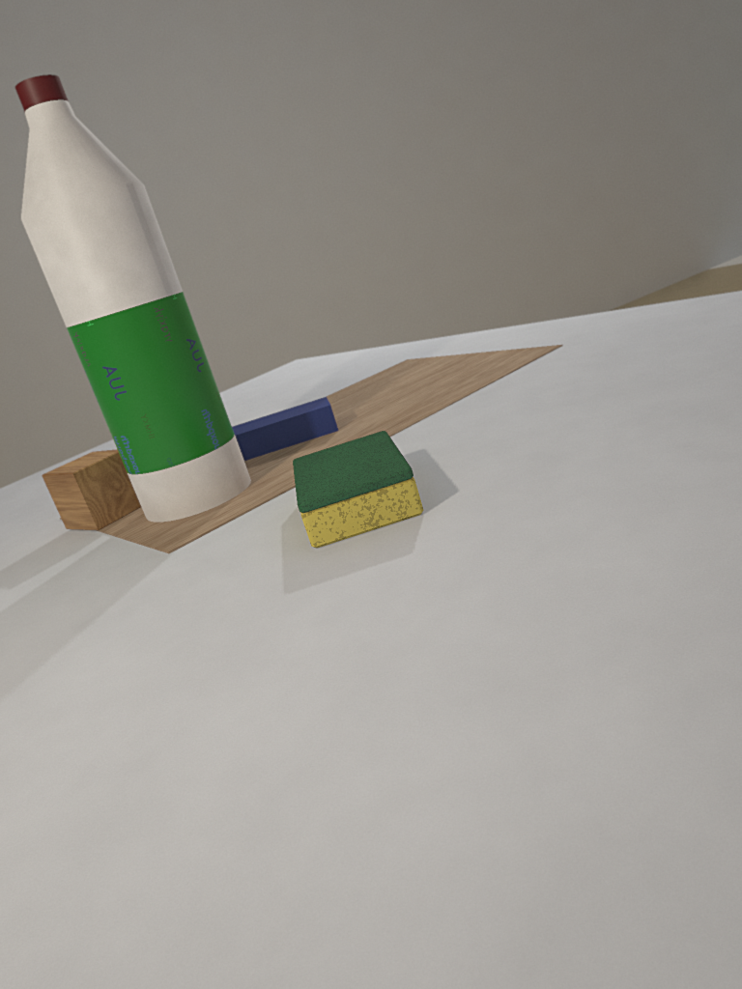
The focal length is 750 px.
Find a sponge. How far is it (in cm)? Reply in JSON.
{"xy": [355, 489], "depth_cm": 42.6}
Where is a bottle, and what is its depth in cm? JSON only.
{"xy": [126, 313], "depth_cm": 51.9}
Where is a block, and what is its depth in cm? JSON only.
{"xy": [285, 428], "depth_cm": 67.7}
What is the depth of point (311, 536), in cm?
43.2
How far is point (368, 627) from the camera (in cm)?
33.2
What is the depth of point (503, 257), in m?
3.952
